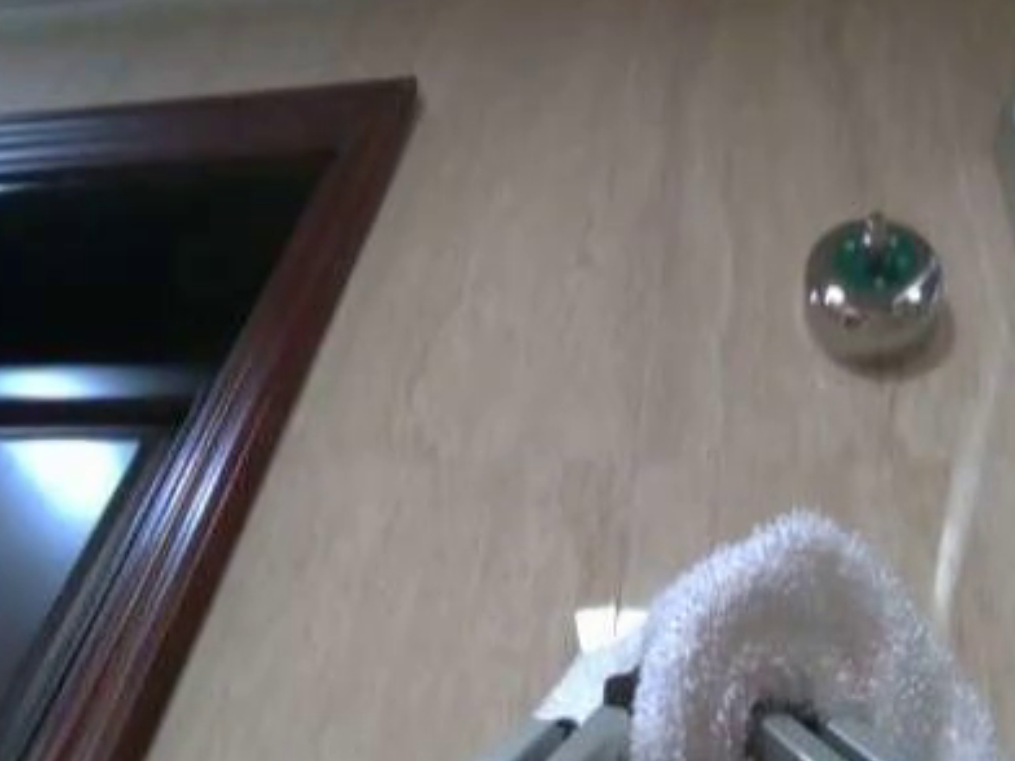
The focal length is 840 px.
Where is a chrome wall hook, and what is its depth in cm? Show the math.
Location: (871, 288)
Opposite edges: (806, 288), (941, 288)
Span in the image = 941 - 806 = 135 px
Real span ≈ 8.2 cm
Distance from the camera = focal length * real span / span in the image = 840 * 8.2 / 135 = 51.0 cm
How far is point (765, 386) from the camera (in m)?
0.518
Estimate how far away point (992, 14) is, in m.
0.726
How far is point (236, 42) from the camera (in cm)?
90.2
